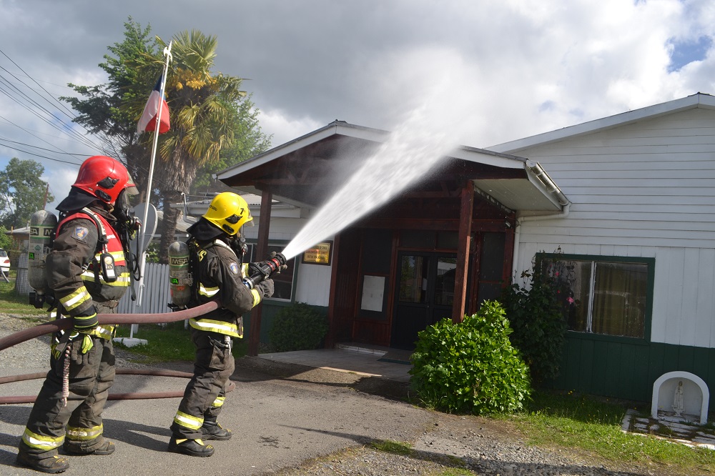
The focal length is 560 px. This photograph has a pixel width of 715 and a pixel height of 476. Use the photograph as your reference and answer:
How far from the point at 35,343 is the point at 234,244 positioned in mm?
6466

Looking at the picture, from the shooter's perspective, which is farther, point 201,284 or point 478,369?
point 478,369

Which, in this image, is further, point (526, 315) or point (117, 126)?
point (117, 126)

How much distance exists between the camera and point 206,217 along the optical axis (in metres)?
4.61

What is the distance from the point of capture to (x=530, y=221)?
9.81m

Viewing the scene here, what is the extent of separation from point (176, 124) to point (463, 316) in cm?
1441

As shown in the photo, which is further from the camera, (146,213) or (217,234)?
(146,213)

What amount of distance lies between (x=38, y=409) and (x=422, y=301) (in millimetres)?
8490

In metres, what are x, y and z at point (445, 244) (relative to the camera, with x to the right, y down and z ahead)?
(1.76, 0.12, 11.20)

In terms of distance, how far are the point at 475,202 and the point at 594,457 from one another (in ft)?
18.0

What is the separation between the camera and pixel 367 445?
5.05m

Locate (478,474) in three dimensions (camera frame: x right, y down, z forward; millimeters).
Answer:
(1000, 1956, 4605)

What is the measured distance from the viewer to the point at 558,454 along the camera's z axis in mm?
5387

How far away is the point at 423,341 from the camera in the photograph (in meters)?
7.32

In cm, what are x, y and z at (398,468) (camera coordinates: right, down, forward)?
(33, 186, 449)

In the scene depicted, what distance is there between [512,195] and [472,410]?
348 centimetres

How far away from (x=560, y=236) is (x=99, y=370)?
7708mm

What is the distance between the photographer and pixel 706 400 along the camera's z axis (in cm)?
777

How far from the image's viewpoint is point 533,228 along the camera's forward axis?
32.1ft

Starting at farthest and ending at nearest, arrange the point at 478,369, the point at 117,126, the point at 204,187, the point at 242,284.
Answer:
the point at 204,187, the point at 117,126, the point at 478,369, the point at 242,284

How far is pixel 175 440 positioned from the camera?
425 centimetres

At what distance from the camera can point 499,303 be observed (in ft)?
27.7

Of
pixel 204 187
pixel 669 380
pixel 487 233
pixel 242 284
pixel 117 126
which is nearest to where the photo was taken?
pixel 242 284
